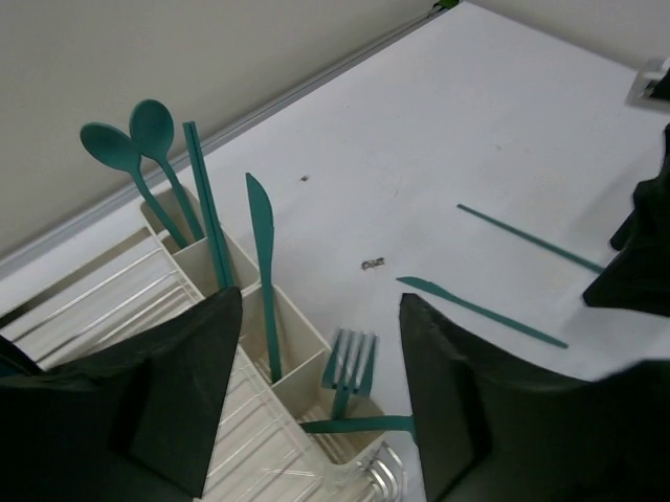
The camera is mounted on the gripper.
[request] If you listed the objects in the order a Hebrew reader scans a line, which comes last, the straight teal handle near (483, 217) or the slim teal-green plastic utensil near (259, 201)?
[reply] the slim teal-green plastic utensil
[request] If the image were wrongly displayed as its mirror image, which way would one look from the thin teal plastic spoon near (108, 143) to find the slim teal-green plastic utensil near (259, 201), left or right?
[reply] left
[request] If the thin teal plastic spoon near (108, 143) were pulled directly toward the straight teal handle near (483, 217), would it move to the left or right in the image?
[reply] right
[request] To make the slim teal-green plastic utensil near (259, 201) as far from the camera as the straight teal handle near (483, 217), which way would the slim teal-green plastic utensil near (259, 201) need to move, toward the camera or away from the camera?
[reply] away from the camera
